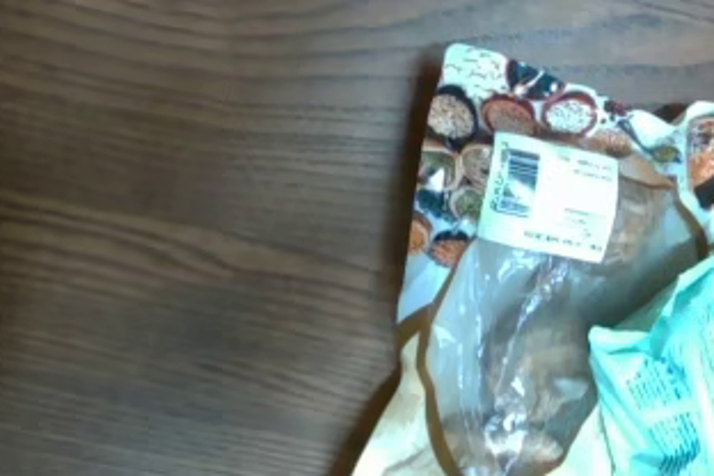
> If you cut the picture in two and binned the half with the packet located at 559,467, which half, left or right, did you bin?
right
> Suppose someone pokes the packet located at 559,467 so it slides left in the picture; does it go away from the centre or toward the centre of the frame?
toward the centre
